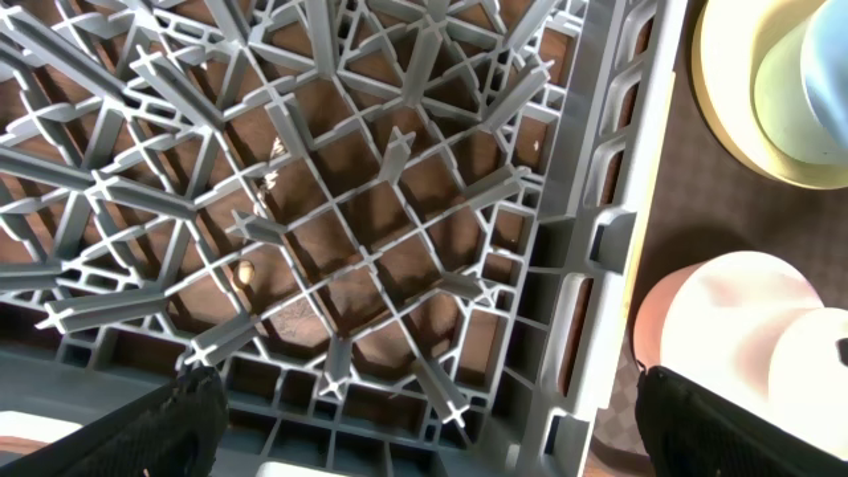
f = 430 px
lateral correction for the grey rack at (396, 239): left
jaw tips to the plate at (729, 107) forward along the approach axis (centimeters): 24.0
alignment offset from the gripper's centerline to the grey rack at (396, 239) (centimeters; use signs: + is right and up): [-1.8, -4.3]
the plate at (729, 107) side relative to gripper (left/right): right
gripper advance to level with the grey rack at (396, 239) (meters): 0.165
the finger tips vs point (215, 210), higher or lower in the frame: lower
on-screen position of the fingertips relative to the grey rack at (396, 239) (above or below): below
